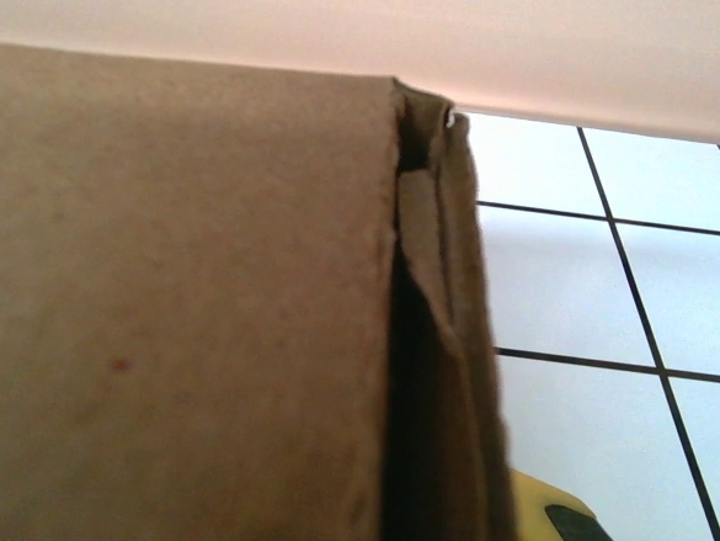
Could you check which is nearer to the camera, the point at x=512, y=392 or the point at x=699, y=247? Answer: The point at x=512, y=392.
